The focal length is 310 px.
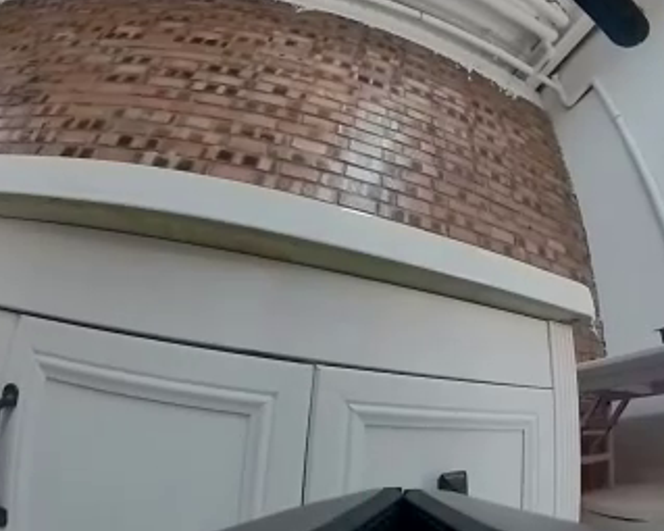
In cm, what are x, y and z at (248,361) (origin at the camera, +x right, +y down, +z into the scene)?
(-7.3, 8.0, 26.3)

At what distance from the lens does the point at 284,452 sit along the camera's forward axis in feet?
0.76

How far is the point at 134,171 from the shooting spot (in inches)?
10.93

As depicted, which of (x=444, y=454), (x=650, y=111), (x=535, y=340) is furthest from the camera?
(x=650, y=111)

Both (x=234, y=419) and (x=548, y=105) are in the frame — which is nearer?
(x=234, y=419)

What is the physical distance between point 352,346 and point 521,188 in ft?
4.12

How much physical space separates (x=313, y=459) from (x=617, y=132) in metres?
1.81

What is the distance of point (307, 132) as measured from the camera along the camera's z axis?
104.5 centimetres

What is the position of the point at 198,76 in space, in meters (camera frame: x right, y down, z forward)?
(-0.485, -0.683, 1.080)

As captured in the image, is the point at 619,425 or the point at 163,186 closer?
the point at 163,186

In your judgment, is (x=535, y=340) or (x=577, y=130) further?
(x=577, y=130)

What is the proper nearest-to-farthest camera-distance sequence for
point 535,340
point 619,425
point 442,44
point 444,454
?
point 444,454
point 535,340
point 619,425
point 442,44

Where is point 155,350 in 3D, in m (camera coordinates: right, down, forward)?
(-0.153, 0.066, 0.253)

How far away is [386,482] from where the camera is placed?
0.23 m

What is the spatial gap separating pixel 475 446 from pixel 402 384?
4.13 inches

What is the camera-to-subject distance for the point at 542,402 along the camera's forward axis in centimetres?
29.1

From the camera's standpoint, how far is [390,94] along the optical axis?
124.2cm

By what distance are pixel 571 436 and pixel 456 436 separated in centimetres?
17.7

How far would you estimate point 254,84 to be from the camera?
110.6cm

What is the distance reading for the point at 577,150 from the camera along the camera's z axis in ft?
4.39

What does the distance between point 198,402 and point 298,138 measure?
0.94 meters

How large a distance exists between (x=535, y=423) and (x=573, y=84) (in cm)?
205.9

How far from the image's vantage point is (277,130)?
1.02 meters
